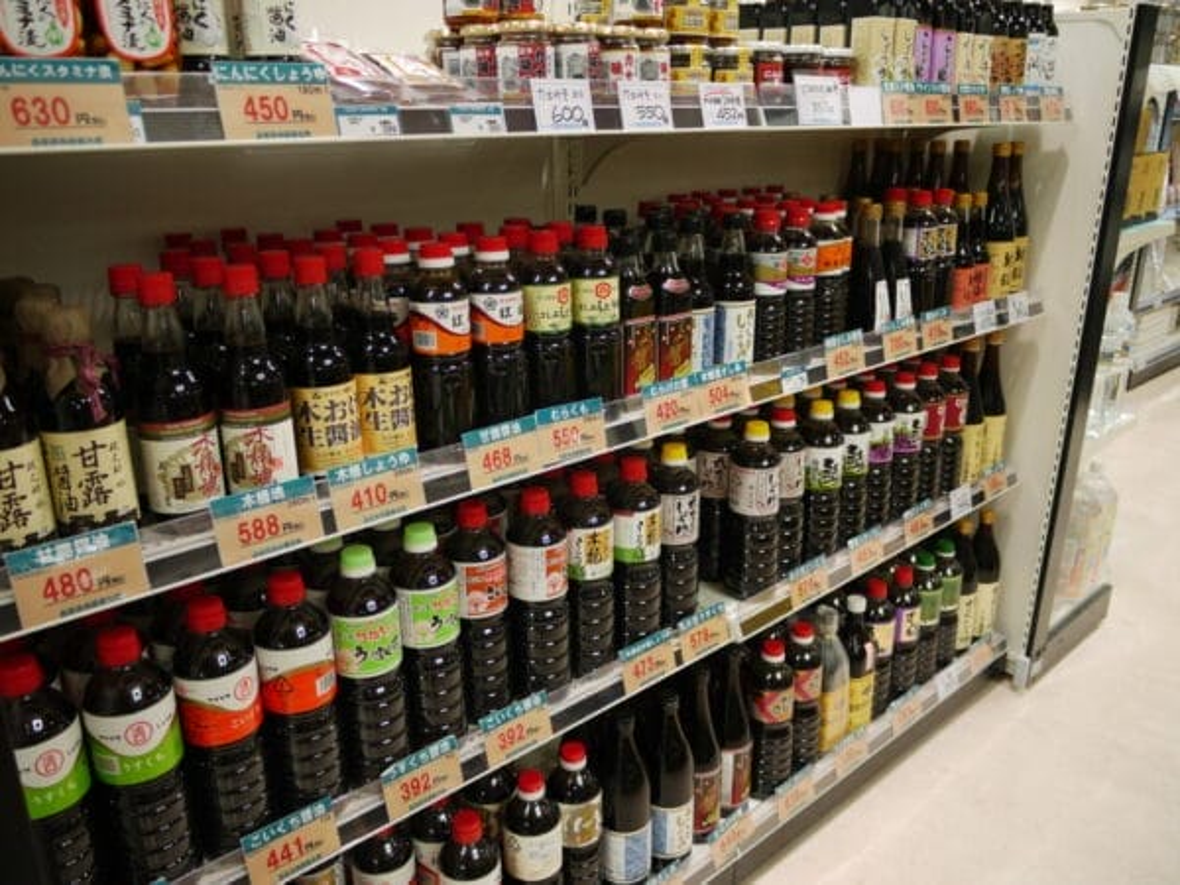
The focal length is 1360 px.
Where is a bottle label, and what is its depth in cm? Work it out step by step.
Pixel: (91, 474)
Opposite edges: (69, 433), (113, 516)
Size in pixels = sqrt((113 - 69)^2 + (516 - 433)^2) = 94 px
True size ≈ 9.0 cm
Distance from the camera = focal length * true size / size in pixels = 1360 * 9.0 / 94 = 130.2 cm
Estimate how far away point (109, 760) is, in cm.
137.6
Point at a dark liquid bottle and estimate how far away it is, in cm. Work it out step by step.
Pixel: (221, 728)
Opposite edges: (207, 596), (233, 848)
Size in pixels = sqrt((233 - 207)^2 + (848 - 596)^2) = 253 px
True size ≈ 27.0 cm
Distance from the camera = focal length * true size / size in pixels = 1360 * 27.0 / 253 = 145.1 cm
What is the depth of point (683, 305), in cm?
182.0
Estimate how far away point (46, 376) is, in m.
1.304
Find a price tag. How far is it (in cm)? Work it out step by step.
Pixel: (274, 99)
Opposite edges: (215, 91), (335, 109)
Size in pixels = sqrt((335 - 215)^2 + (109 - 91)^2) = 121 px
True size ≈ 11.5 cm
Distance from the camera = focal length * true size / size in pixels = 1360 * 11.5 / 121 = 129.3 cm
